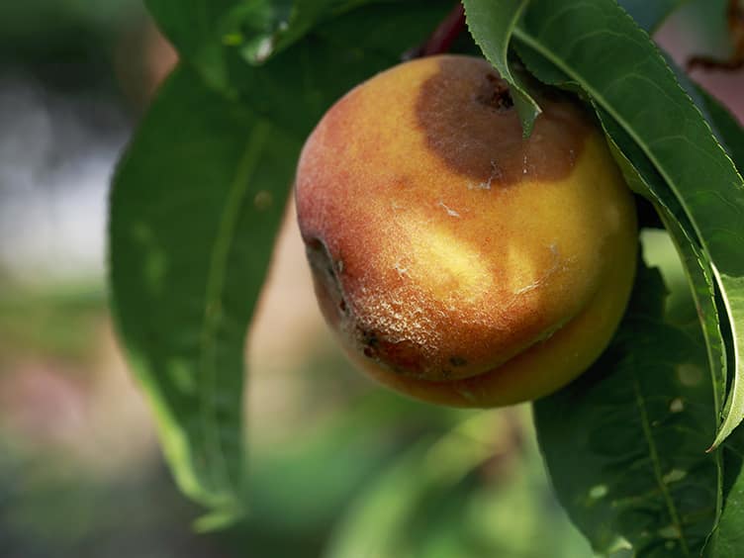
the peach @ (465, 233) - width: 2.2 inches
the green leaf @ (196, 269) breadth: 1.3 inches
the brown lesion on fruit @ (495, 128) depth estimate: 9.5 inches
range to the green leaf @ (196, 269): 13.9 inches
